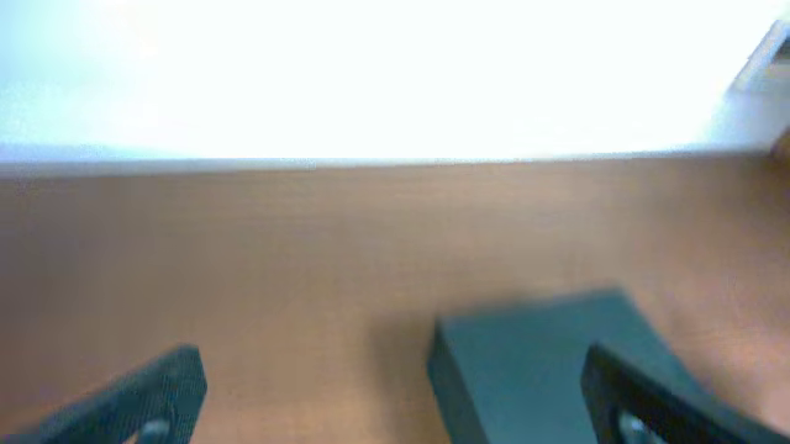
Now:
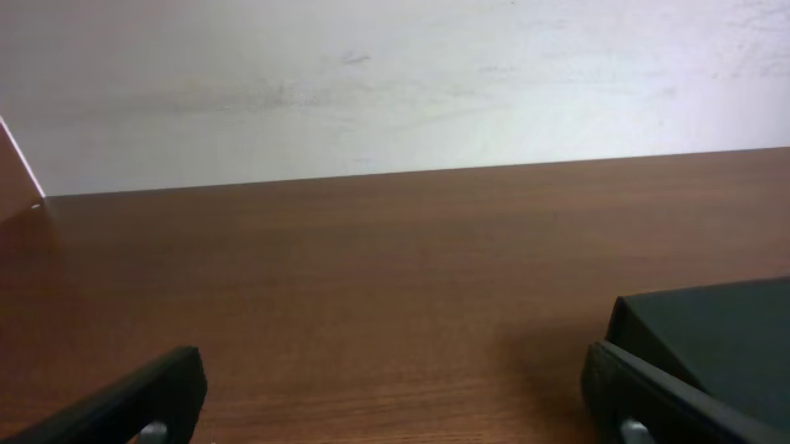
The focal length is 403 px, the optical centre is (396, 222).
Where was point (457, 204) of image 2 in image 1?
[346, 201]
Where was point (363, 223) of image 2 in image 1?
[262, 221]
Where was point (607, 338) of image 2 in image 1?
[432, 343]
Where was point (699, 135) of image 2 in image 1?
[547, 141]
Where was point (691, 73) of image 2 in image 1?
[544, 94]
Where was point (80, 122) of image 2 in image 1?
out of view
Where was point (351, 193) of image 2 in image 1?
[250, 184]
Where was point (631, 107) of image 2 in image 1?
[497, 117]
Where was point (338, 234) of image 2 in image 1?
[239, 233]
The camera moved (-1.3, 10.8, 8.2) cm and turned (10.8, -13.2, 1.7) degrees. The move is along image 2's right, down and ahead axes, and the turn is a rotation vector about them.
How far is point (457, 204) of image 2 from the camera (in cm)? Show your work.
In image 1: (346, 201)
Lens distortion: small
Without the rotation = (346, 201) rotated by (-10.8, 13.2, -1.7) degrees = (440, 278)
Shift in y = 278 - 204 = 74 px
Pixels from centre = 278 - 222 = 56 px
Depth = (focal length × move down - pixels from centre × move ahead) / shift = (403 × 10.8 - 56 × 8.2) / 74 = (4352.4 - 459.2) / 74 = 3893.2 / 74 = 52.6 cm
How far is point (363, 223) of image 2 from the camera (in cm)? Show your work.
In image 1: (262, 221)
Lens distortion: small
Without the rotation = (262, 221) rotated by (-10.8, 13.2, -1.7) degrees = (359, 299)
Shift in y = 299 - 223 = 76 px
Pixels from centre = 299 - 222 = 77 px
Depth = (focal length × move down - pixels from centre × move ahead) / shift = (403 × 10.8 - 77 × 8.2) / 76 = (4352.4 - 631.4) / 76 = 3721 / 76 = 49.0 cm
